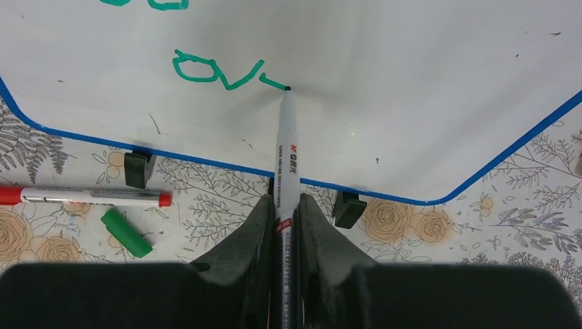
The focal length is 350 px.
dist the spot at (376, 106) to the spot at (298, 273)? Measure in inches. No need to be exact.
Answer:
4 inches.
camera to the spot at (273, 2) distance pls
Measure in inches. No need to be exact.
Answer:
6 inches.
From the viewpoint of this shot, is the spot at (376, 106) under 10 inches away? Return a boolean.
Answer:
True
